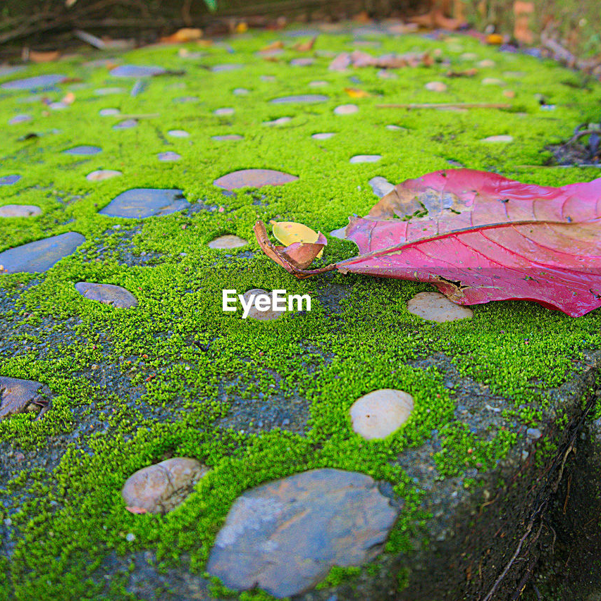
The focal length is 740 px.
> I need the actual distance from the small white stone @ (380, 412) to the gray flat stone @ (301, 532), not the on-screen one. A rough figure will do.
approx. 6 cm
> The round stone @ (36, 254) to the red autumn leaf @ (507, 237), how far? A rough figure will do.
approx. 24 cm
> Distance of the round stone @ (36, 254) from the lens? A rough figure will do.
approx. 39 cm
